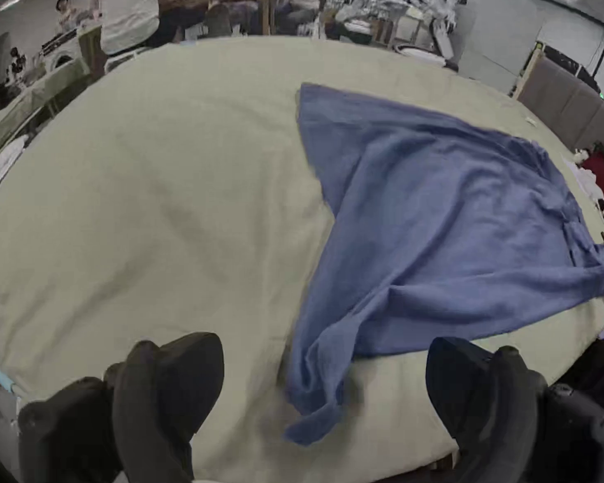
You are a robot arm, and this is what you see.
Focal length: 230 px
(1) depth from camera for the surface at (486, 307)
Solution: Roughly 15.9 centimetres
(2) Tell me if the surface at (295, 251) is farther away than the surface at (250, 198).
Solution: No
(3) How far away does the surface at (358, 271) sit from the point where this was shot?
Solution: Roughly 17.4 centimetres
